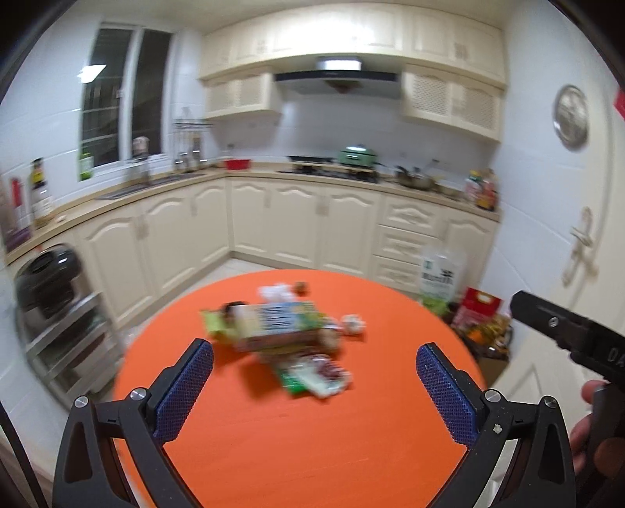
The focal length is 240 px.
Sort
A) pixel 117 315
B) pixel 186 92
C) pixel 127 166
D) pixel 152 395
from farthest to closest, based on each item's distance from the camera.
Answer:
pixel 186 92 → pixel 127 166 → pixel 117 315 → pixel 152 395

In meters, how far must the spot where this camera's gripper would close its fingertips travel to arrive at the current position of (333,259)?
1.901

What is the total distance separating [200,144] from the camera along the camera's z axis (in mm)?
2063

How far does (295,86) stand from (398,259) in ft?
5.706

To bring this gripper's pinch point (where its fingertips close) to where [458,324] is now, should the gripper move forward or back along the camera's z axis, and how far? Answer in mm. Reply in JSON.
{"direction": "forward", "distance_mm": 1052}

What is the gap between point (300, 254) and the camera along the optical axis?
6.902 feet

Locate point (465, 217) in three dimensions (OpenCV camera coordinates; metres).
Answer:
(1.055, -0.401, 1.489)

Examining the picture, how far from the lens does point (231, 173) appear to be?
1.836 metres

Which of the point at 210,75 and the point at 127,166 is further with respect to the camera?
the point at 210,75

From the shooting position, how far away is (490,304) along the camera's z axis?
110.6 cm

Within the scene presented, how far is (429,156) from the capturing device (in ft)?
6.023

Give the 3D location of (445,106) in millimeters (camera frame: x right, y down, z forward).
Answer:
(1004, -1298, 1394)

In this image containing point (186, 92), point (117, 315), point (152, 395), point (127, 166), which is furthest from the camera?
point (186, 92)

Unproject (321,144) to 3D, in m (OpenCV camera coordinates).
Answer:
(0.059, -1.235, 2.136)

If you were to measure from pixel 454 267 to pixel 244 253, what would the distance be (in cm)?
178.1

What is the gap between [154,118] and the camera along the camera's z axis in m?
1.519

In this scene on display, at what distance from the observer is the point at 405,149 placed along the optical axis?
6.204 ft

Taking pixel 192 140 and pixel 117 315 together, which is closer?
pixel 117 315

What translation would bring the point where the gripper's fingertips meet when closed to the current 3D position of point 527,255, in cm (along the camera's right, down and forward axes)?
(107.1, -13.5, 78.3)

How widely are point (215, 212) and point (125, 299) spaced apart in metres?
0.967

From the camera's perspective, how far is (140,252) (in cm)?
120.9

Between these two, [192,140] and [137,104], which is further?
[192,140]

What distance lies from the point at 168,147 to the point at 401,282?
233.1cm

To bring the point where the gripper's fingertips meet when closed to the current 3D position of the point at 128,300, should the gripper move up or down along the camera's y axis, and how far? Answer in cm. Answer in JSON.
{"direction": "down", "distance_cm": 11.5}

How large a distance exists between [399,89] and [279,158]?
1342 millimetres

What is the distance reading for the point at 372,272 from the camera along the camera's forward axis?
194.5 centimetres

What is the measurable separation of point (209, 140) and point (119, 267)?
5.651ft
